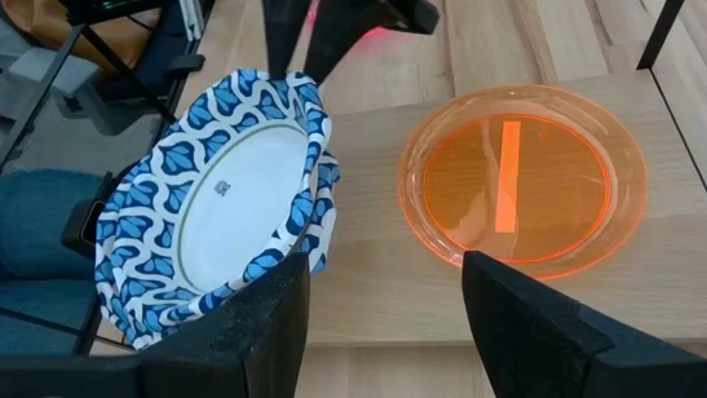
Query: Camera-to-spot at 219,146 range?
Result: 33 cm.
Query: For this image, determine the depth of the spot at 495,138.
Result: 31 cm.
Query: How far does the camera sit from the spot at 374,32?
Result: 48 cm or so.
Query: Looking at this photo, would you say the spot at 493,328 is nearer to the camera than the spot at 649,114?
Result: Yes
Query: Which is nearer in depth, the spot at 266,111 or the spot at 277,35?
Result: The spot at 277,35, I think.
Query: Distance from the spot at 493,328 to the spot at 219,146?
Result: Best guess: 29 cm.
